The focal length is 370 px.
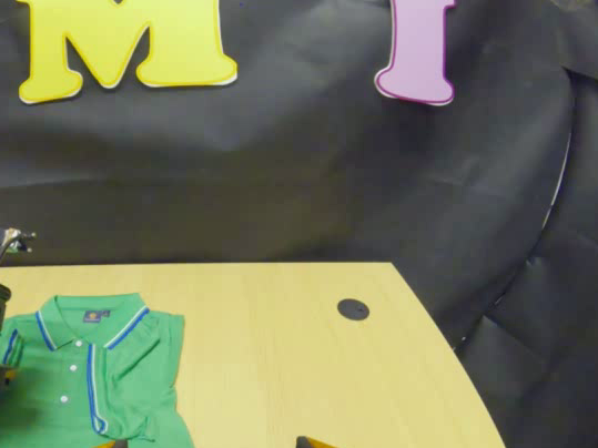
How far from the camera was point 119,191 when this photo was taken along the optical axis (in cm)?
54.6

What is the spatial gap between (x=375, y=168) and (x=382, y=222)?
0.13 meters

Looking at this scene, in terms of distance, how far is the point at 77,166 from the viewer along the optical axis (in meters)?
0.51

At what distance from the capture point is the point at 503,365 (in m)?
0.80

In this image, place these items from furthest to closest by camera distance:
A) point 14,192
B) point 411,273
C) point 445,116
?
point 411,273
point 445,116
point 14,192

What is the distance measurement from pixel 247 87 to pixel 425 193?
0.40 m

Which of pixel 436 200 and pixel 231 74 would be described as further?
pixel 436 200

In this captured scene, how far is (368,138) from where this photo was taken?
606mm

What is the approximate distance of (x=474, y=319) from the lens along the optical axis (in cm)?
91.0

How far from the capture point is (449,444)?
1.116 feet

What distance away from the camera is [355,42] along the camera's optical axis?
518 millimetres

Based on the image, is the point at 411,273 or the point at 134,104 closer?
the point at 134,104

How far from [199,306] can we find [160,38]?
0.49m

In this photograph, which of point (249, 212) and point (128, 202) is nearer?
point (128, 202)

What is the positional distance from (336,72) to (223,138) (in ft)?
0.74

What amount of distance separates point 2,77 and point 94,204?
0.32 m

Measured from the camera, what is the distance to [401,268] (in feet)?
2.53

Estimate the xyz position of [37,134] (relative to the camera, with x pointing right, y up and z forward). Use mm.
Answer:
(-406, 194, 459)

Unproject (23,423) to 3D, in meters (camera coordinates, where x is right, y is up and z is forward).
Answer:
(-0.300, -0.246, 0.251)

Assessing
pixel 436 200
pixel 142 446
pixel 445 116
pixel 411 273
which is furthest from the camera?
pixel 411 273

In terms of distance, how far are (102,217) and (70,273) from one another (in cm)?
14.2

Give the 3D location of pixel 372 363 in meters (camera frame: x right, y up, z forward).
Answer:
(0.114, -0.215, 0.469)

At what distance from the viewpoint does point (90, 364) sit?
35.9 cm
